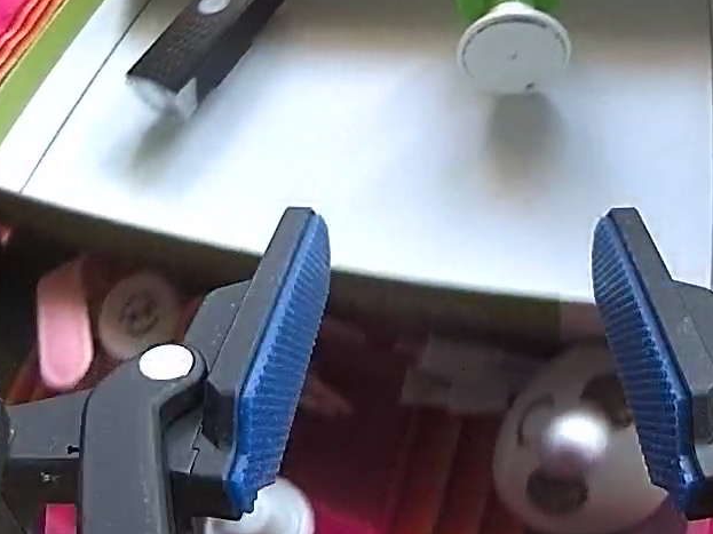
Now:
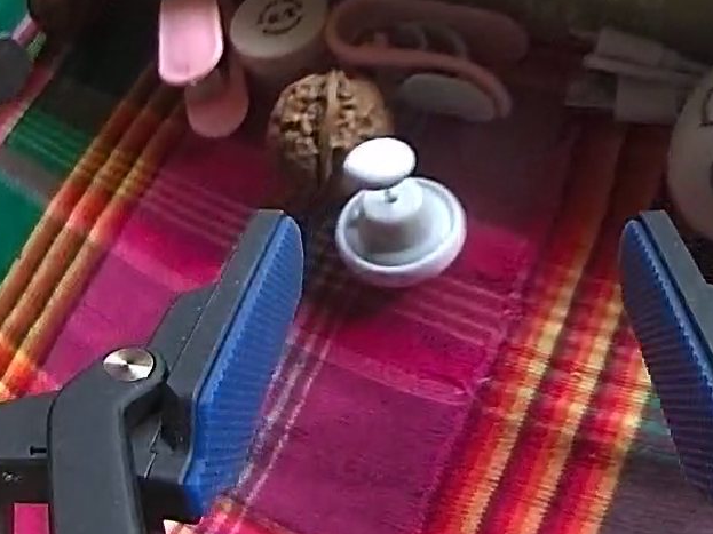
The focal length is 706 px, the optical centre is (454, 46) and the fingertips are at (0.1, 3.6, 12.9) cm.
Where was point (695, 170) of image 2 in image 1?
[514, 482]
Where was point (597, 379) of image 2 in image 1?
out of view
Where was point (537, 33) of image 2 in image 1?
[373, 332]
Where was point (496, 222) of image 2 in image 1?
[346, 511]
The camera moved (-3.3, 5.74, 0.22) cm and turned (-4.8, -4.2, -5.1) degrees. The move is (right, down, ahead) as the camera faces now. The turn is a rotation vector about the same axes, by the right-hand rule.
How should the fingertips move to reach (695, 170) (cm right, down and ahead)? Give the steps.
In image 1: (514, 482)
Lens distortion: too large to triangulate
Depth ~ 13.2 cm
Right of the camera ~ 4.8 cm
Down from the camera ~ 2.4 cm
Offset = (right, down, depth) - fingertips = (4.8, 2.4, 13.2) - (0.1, 3.6, 12.9) = (4.7, -1.2, 0.3) cm
Between the fingers? maybe
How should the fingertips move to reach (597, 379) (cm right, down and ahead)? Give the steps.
In image 1: out of view, so can't triangulate
Depth ~ 12.0 cm
Right of the camera ~ 2.7 cm
Down from the camera ~ 6.2 cm
Offset = (right, down, depth) - fingertips = (2.7, 6.2, 12.0) - (0.1, 3.6, 12.9) = (2.6, 2.6, -0.9) cm
Between the fingers? no
